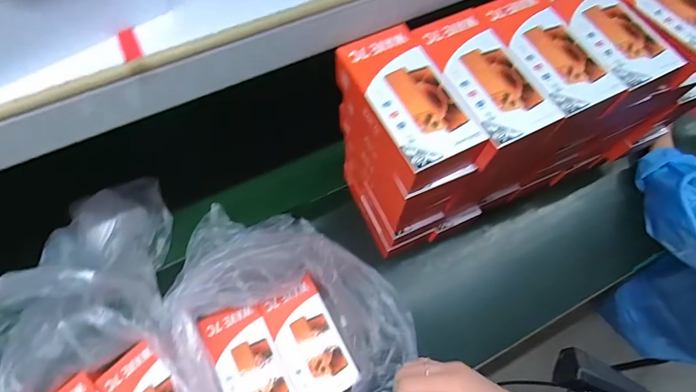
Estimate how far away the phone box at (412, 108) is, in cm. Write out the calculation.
Endpoints: (349, 43), (448, 176)
True size ~ 19.7 cm
Apparent size = sqrt((448 - 349)**2 + (176 - 43)**2) = 166 px
Focal length ~ 380 px
Depth = focal length * true size / apparent size = 380 * 19.7 / 166 = 45.1 cm
